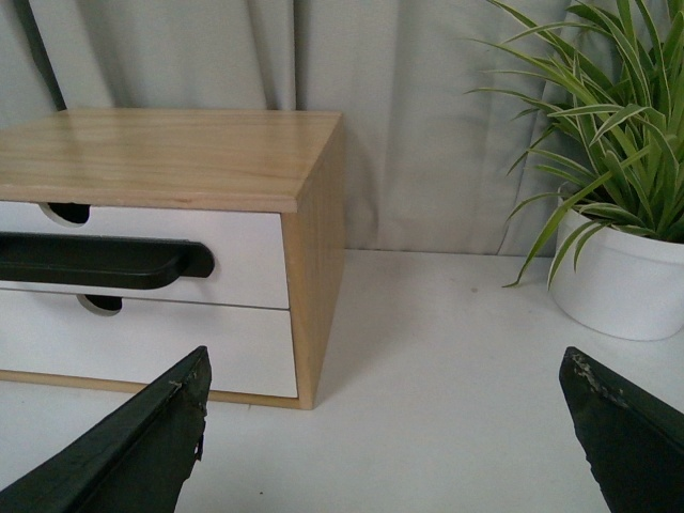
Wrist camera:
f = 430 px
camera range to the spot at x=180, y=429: 9 cm
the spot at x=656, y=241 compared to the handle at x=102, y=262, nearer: The handle at x=102, y=262
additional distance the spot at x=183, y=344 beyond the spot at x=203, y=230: 6 cm
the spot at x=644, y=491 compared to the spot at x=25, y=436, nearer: The spot at x=644, y=491
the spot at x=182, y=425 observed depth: 9 cm
